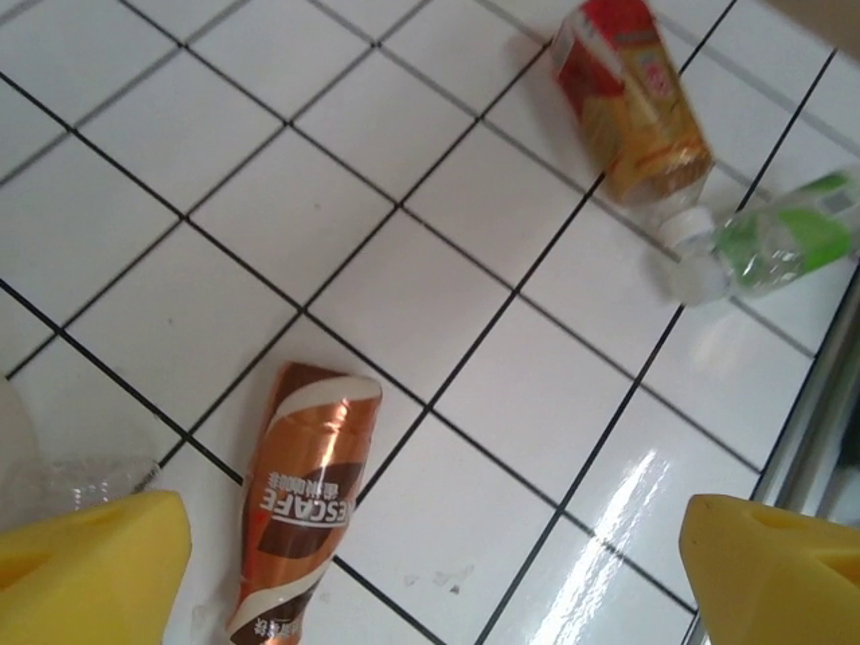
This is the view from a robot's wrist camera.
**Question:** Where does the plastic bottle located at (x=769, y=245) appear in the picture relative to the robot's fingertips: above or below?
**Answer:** above

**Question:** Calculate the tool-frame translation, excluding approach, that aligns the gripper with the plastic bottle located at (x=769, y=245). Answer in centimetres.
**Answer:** right 21.5; down 3.1

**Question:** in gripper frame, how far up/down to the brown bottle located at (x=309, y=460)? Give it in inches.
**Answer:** down 3.8

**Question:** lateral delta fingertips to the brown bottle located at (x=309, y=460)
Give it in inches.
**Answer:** left 2.3

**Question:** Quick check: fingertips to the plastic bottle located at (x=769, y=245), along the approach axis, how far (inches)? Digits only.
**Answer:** 10.1

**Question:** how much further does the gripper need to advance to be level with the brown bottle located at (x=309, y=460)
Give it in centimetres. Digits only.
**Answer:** 12.7

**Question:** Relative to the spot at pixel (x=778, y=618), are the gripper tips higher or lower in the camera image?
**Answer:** higher

